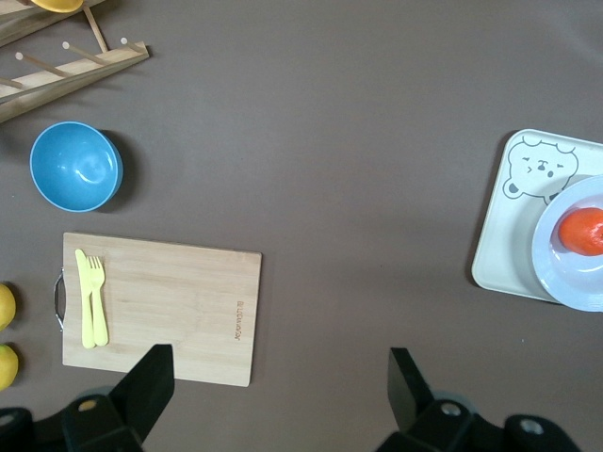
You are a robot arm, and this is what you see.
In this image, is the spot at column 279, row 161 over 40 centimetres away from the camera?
Yes.
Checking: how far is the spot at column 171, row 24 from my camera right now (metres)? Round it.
0.56 metres.
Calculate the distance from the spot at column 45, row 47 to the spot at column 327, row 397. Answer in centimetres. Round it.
74 centimetres.
